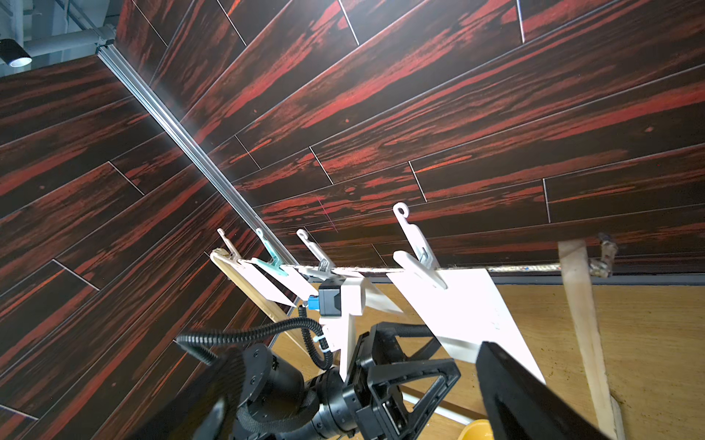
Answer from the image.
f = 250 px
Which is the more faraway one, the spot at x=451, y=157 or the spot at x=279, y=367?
The spot at x=451, y=157.
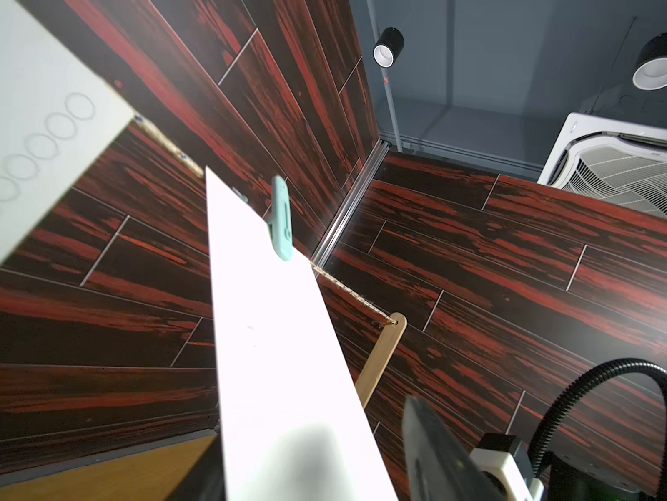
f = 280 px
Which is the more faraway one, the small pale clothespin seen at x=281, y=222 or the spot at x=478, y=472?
The small pale clothespin seen at x=281, y=222.
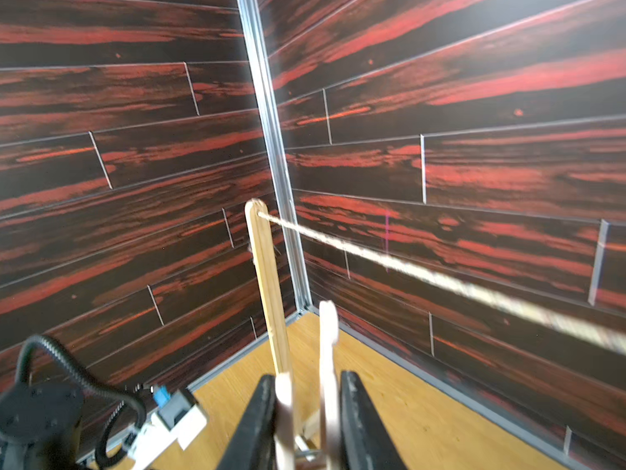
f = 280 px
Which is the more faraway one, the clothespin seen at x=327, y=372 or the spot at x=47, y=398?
The spot at x=47, y=398.
